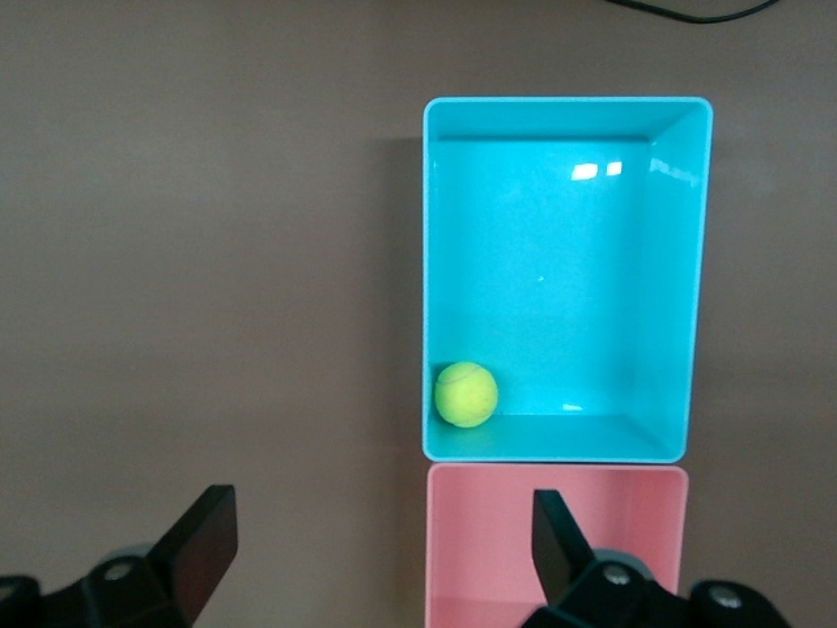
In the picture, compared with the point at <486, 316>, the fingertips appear lower.
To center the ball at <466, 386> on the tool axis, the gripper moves 5.8 centimetres to the right and 5.0 centimetres down.
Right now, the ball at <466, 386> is 34.6 centimetres from the gripper tips.
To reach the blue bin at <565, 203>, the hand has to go right.
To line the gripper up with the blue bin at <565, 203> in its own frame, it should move 16.6 centimetres to the right and 13.5 centimetres up.
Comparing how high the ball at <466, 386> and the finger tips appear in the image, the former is higher.
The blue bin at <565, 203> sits 53.2 centimetres from the camera.
